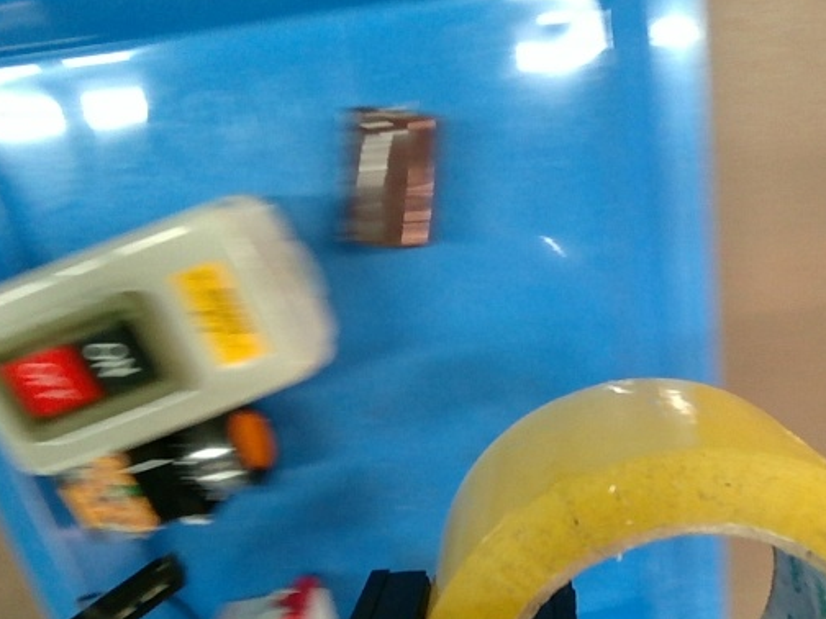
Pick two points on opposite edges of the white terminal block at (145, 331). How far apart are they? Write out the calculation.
True size: about 5.9 cm
Opposite edges: (110, 240), (182, 428)
Apparent size = sqrt((182 - 110)^2 + (428 - 240)^2) = 201 px
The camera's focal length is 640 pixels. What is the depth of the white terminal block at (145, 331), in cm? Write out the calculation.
Depth = focal length * true size / apparent size = 640 * 5.9 / 201 = 18.8 cm
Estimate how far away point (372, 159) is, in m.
0.20
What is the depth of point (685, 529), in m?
0.10
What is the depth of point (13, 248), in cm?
21.8
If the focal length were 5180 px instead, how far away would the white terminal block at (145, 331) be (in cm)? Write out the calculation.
Depth = focal length * true size / apparent size = 5180 * 5.9 / 201 = 152.0 cm
